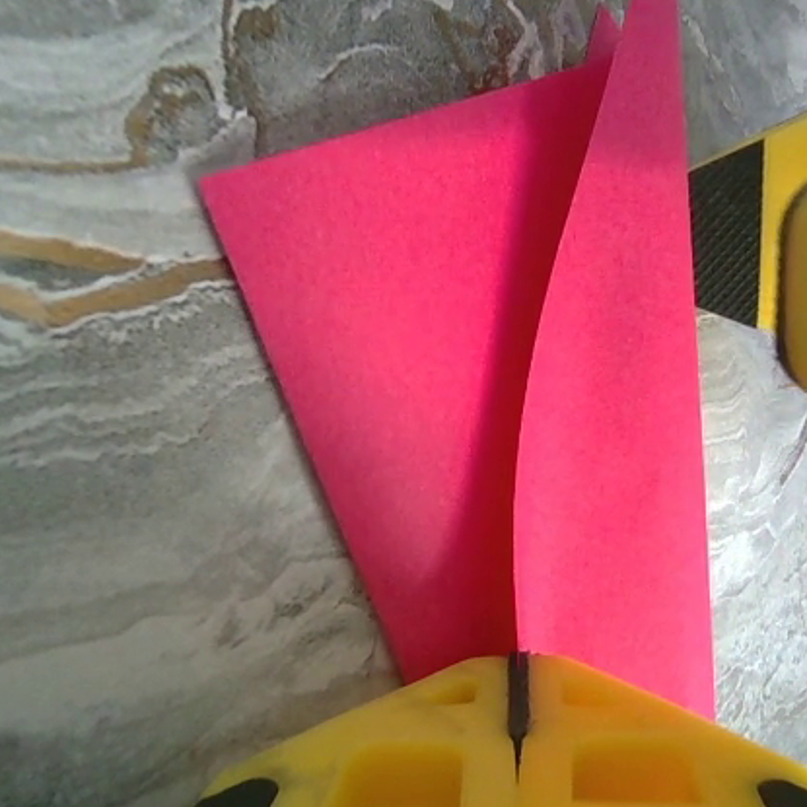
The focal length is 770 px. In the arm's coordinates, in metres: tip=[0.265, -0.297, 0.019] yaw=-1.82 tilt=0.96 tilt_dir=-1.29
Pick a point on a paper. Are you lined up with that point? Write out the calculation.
Paper: pixel (463, 273)
Where the gripper would land if it went straight down: (468, 687)
Gap right in the picture ≈ -0.006 m
Gap up in the picture ≈ 0.052 m
Picture right, in the arm's axes = (cos(yaw), sin(yaw)) = (cos(-1.82), sin(-1.82)) = (-0.247, -0.969)
Picture up, in the arm's axes = (-sin(yaw), cos(yaw)) = (0.969, -0.247)
Move = gap right * picture right + gap up * picture up = -0.006 * (-0.247, -0.969) + 0.052 * (0.969, -0.247) = (0.052, -0.007) m
New position = tip + move = (0.265, -0.297) + (0.052, -0.007) = (0.317, -0.304) m
Distance to move = sqrt(0.052^2 + (-0.007)^2) = 0.052 m
Lined up (within 0.02 m)? 0.052 >= 0.02, so no
